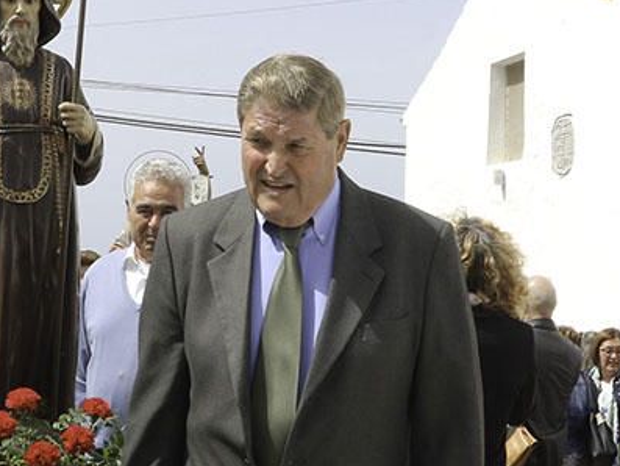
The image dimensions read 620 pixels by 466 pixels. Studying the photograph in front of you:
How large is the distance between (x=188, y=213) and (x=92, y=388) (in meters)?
2.33

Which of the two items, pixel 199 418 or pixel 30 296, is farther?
pixel 30 296

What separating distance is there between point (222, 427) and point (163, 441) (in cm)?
18

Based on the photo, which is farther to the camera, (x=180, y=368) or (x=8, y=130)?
(x=8, y=130)

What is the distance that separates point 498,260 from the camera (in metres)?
5.39

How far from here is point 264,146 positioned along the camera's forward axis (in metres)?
3.29

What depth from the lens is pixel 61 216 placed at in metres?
5.68

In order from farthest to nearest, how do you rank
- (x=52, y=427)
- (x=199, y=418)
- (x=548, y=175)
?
(x=548, y=175)
(x=52, y=427)
(x=199, y=418)

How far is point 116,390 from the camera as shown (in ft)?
18.2

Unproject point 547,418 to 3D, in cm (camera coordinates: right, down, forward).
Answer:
(90, 71, 601)

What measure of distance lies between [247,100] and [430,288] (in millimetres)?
562

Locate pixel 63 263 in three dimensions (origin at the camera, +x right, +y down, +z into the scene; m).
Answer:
(-0.92, 0.11, 5.71)

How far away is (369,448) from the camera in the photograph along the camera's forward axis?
10.6 ft

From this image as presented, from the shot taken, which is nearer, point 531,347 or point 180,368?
point 180,368

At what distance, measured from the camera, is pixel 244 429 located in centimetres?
322

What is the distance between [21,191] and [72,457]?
145cm

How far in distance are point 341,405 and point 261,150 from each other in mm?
563

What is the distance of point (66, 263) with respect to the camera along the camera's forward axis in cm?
573

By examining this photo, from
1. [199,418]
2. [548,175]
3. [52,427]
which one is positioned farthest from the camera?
[548,175]

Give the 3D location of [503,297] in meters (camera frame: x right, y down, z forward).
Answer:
(0.66, 0.22, 5.37)

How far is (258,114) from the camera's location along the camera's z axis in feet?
10.7

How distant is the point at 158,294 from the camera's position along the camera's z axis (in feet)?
11.2

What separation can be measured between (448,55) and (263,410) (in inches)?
705
